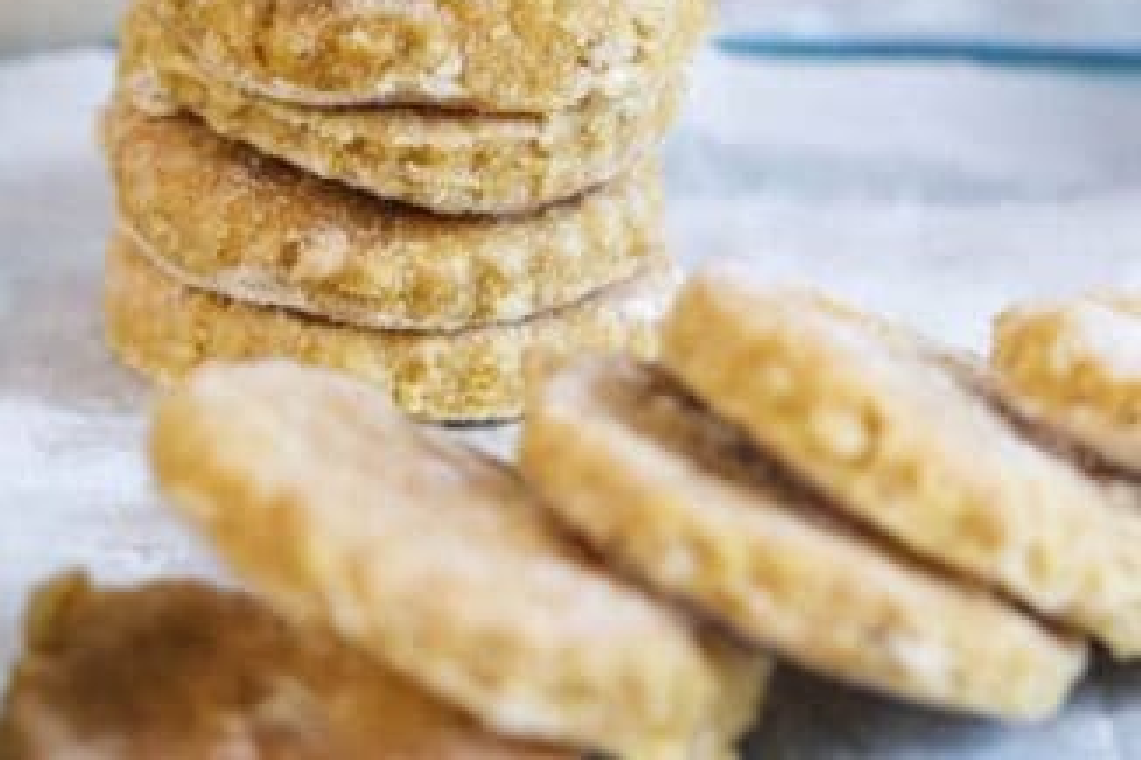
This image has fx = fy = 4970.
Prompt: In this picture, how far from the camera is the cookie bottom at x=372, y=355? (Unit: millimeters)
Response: 479

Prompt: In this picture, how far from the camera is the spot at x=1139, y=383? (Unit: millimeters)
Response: 433

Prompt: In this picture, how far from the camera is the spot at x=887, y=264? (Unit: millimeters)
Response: 519

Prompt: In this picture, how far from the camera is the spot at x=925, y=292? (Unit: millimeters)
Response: 511

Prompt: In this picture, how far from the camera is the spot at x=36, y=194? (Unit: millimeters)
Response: 534

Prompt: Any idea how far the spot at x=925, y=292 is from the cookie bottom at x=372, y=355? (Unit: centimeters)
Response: 6.5

